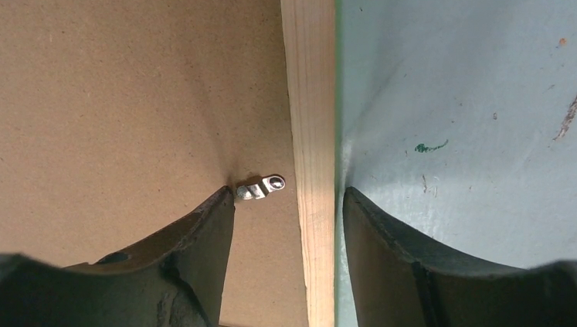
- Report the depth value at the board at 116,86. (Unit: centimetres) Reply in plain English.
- Along the camera's viewing axis, the board at 116,86 is 13.2 cm out.
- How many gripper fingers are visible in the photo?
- Two
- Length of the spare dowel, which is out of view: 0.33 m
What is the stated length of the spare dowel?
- 0.33 m
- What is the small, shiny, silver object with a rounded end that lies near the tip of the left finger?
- It is a small metal clip or tab with a round rivet-like feature at one end.
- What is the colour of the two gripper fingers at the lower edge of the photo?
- Black
